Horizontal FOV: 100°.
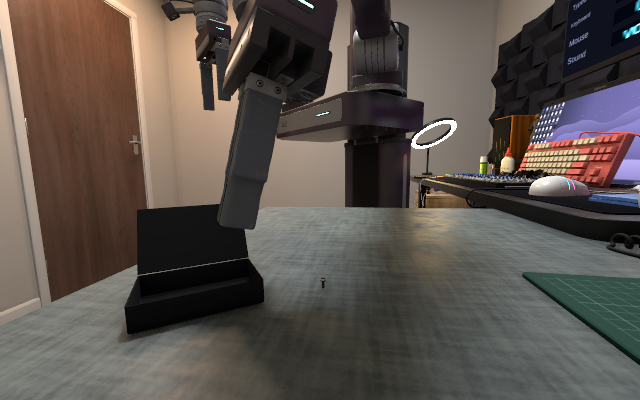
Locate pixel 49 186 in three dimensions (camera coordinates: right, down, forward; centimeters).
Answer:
(-158.9, -7.9, 157.5)

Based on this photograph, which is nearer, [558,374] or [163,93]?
[558,374]

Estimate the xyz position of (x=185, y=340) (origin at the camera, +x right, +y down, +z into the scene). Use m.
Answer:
(-0.074, 0.078, 0.148)

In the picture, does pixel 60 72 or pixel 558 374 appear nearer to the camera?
pixel 558 374

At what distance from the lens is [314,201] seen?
2.499 meters

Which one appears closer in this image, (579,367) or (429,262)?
(579,367)

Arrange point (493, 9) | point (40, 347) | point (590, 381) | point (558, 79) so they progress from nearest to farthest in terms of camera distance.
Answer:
point (590, 381)
point (40, 347)
point (558, 79)
point (493, 9)

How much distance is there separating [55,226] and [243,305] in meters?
2.096

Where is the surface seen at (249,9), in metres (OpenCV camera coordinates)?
(-0.042, -0.113, 0.160)

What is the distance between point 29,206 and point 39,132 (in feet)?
1.389

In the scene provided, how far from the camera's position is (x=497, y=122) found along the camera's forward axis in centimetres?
127.1

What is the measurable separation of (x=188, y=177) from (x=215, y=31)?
237.9 centimetres

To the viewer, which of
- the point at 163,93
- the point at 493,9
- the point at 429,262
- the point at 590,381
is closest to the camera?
the point at 590,381

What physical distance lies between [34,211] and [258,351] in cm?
206.1

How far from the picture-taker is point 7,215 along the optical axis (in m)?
1.387

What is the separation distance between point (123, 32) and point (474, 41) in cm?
274.6

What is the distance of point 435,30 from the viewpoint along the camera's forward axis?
2174 millimetres

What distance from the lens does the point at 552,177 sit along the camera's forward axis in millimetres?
532

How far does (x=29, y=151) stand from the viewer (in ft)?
4.858

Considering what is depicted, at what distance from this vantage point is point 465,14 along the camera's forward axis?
6.985 ft

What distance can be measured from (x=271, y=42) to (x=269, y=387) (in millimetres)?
183

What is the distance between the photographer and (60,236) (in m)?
1.635

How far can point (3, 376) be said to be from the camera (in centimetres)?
12.4
